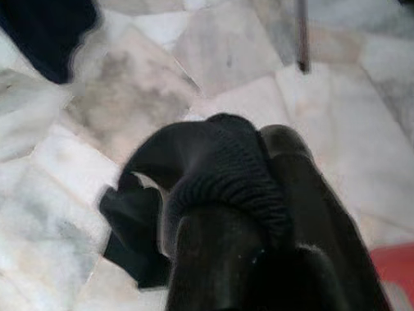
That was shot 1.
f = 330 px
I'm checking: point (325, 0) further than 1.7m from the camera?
no
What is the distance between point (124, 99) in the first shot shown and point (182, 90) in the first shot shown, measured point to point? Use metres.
0.153
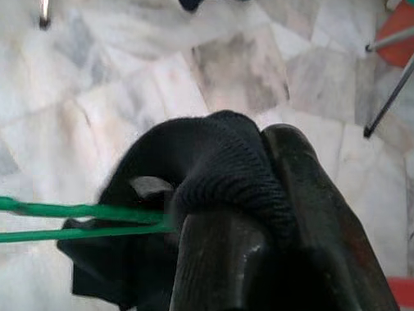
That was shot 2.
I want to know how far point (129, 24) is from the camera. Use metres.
1.076
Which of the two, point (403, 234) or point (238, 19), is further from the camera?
point (238, 19)
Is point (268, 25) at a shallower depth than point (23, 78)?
no
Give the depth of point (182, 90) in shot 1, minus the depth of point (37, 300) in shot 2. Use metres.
0.157
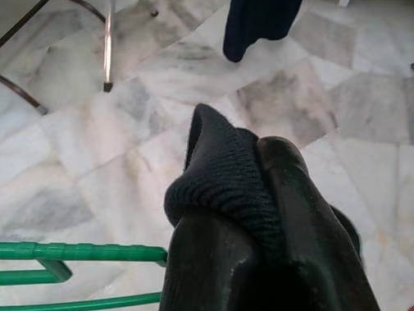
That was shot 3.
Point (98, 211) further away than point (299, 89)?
no
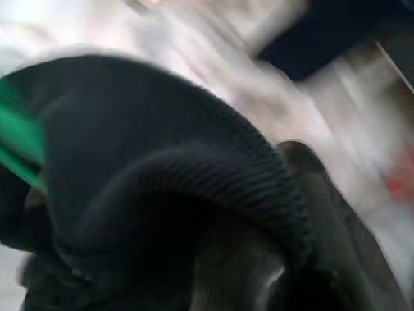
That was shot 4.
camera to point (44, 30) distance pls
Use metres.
0.953
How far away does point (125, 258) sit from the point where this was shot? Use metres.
0.082
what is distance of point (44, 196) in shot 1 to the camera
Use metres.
0.792
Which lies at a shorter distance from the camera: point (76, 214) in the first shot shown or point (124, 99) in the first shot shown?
point (76, 214) in the first shot shown
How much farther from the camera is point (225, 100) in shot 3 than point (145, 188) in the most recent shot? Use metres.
1.070
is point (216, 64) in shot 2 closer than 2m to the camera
yes
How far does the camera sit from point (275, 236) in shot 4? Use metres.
0.056
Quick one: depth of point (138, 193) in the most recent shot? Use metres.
0.068
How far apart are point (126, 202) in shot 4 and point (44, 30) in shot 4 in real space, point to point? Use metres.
1.050
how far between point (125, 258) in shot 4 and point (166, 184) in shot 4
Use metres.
0.030
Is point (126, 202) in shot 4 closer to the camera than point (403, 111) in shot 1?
yes
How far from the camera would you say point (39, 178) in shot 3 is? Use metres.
0.977
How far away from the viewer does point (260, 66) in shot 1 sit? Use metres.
0.897
